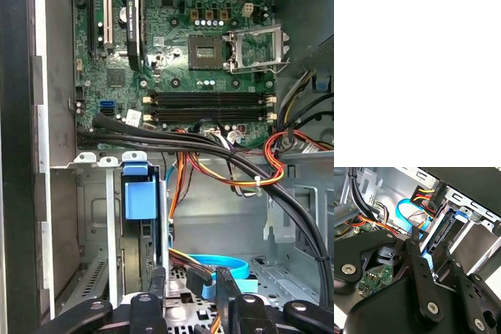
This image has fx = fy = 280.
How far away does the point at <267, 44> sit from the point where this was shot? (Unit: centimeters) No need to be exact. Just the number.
34
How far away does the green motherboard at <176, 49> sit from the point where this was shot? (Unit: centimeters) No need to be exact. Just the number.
34
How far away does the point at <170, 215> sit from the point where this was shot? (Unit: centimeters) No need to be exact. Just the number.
28
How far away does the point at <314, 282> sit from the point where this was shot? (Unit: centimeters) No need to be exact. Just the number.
26
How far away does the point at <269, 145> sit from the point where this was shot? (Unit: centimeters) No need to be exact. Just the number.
31
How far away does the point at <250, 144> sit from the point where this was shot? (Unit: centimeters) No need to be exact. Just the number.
34
